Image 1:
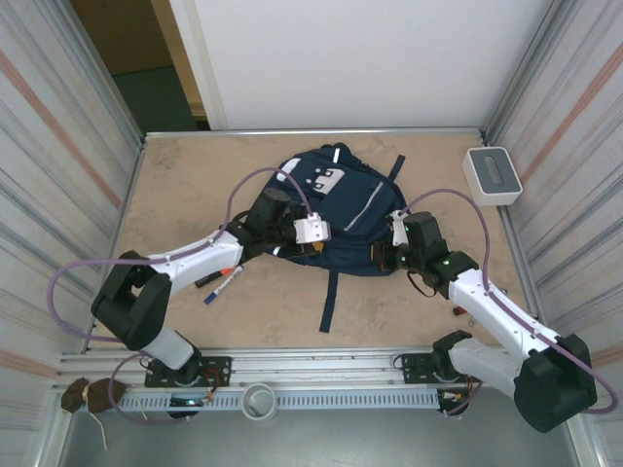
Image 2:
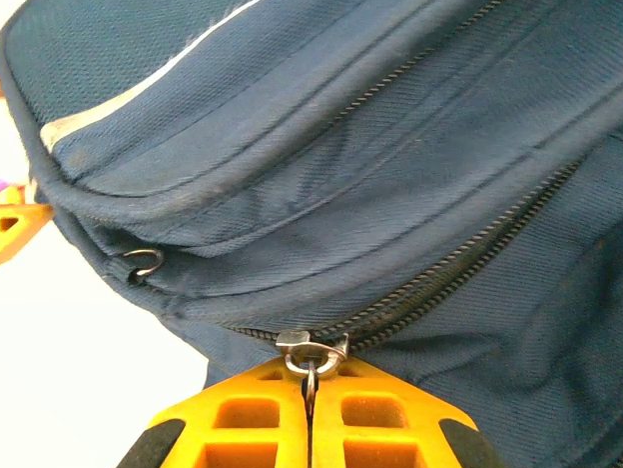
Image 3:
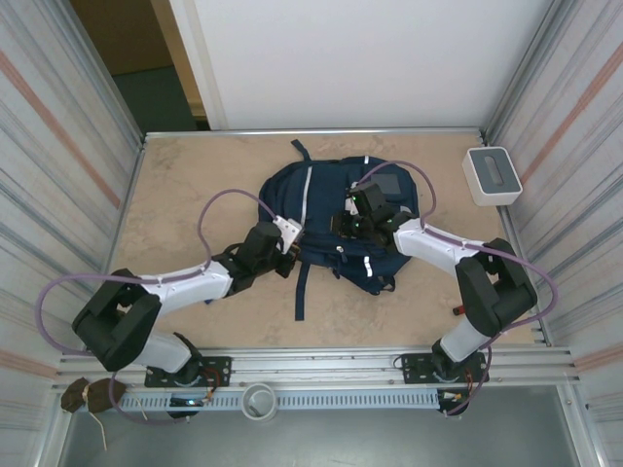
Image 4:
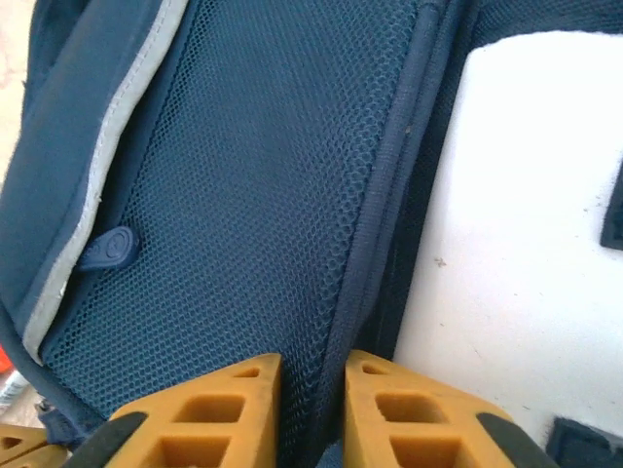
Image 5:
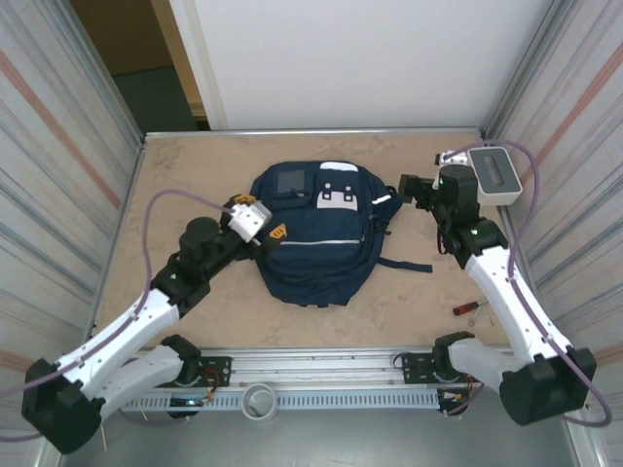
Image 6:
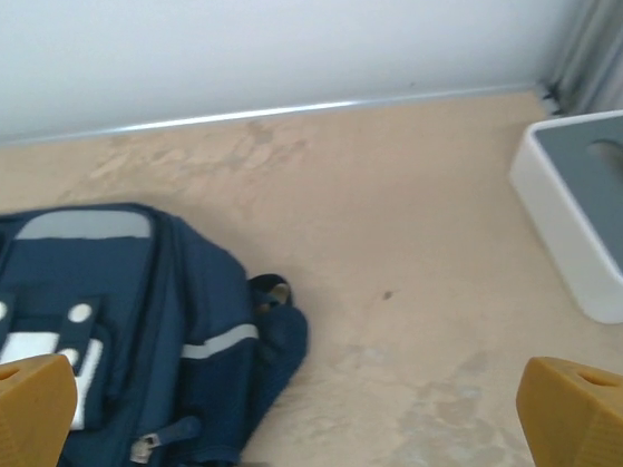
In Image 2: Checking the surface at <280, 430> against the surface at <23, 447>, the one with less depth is the surface at <280, 430>.
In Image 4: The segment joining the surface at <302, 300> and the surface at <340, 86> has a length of 2 in.
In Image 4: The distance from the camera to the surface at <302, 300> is 4 in.
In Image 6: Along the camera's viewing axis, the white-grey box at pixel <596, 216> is 14 in out.
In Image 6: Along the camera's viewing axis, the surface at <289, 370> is 13 in out.
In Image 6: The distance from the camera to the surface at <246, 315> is 13 in.
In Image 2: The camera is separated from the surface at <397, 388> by 3 in.
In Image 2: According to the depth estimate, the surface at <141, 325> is 11 in from the camera.
